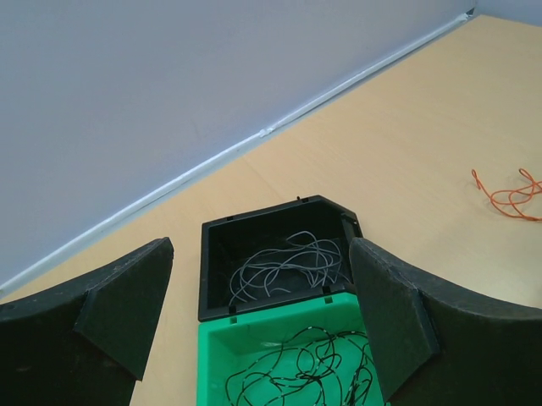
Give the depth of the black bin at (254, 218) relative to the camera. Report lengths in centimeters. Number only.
37.7

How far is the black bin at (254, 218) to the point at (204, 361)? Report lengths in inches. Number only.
6.2

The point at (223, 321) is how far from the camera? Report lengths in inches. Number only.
11.9

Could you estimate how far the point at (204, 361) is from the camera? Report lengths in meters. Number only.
0.282

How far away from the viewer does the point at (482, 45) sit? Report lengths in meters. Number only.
0.615

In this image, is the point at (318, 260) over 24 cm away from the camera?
yes

